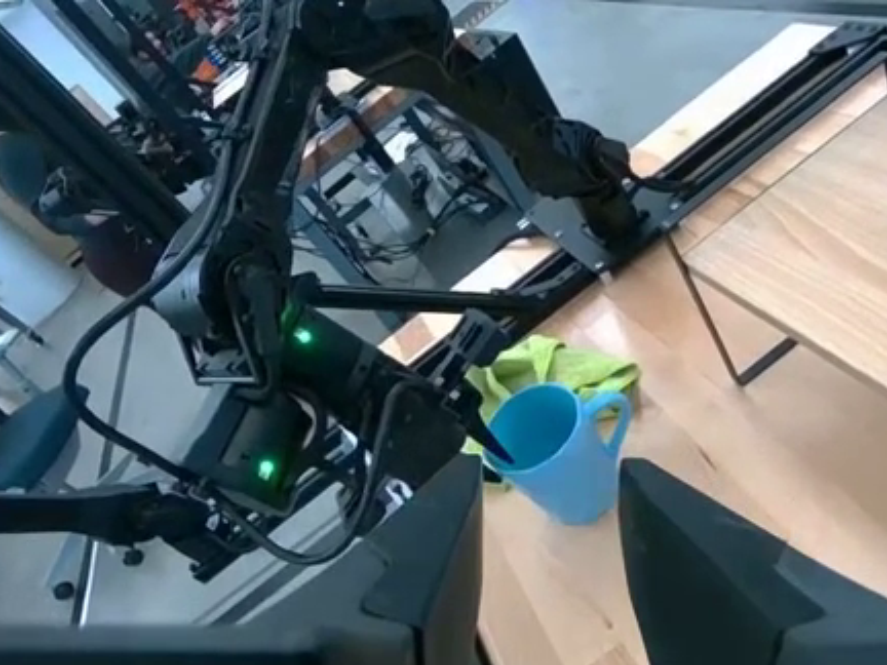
How far forward along the approach axis does the blue mug @ (561,471) sit relative to the gripper's fingertips?
Roughly 35.2 cm
